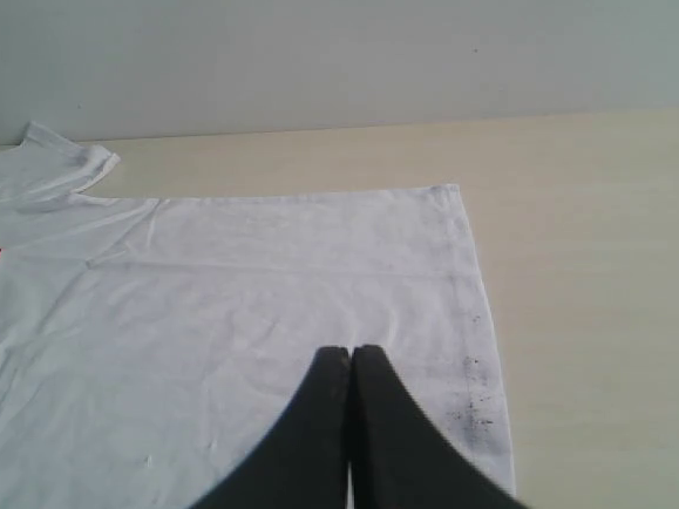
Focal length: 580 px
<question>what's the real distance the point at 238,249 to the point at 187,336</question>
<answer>About 4.1 in apart.</answer>
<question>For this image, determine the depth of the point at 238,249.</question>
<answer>It's roughly 19.1 in from the lens.</answer>
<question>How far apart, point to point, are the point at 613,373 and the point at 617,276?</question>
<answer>That's roughly 3.8 in.</answer>
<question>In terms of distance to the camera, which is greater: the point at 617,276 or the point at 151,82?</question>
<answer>The point at 151,82 is further away.</answer>
